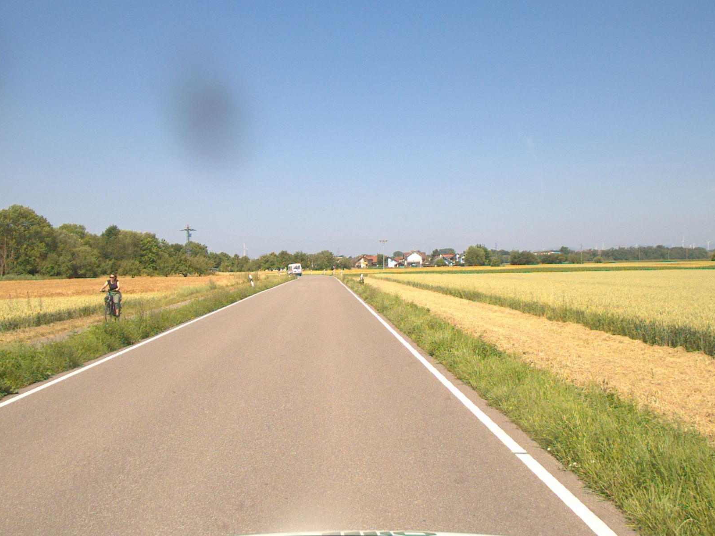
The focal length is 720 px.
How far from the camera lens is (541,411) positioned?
6.98 m

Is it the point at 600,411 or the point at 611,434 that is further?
the point at 600,411

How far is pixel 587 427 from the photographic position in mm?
6043

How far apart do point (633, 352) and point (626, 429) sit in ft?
37.9

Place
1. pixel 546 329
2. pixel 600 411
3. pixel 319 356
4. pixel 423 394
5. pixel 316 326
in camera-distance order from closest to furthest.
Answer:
pixel 600 411
pixel 423 394
pixel 319 356
pixel 316 326
pixel 546 329

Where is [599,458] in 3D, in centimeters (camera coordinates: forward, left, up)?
(542, -180, -135)

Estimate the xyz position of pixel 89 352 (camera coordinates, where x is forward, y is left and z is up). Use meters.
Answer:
(12.90, 4.84, -1.45)

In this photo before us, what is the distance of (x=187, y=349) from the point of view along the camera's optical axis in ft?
44.7

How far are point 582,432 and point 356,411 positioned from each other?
8.21 ft

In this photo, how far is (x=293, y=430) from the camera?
670cm

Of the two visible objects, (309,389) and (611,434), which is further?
(309,389)

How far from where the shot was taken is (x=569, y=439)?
6049mm

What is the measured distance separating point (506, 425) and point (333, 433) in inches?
67.5

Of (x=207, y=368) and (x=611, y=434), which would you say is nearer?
(x=611, y=434)

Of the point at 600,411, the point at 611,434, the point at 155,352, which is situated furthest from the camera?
the point at 155,352

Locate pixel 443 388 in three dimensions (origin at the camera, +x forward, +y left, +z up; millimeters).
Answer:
(9097, -1082, -1443)

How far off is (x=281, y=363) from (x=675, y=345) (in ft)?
33.2

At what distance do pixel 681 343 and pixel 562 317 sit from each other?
7995 millimetres

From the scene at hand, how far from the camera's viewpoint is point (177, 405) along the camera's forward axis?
794 cm

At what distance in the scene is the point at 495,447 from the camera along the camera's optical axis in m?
6.31

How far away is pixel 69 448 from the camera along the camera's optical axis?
6257mm

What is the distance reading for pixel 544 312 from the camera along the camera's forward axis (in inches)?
1070

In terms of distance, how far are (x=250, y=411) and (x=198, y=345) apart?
23.5 ft
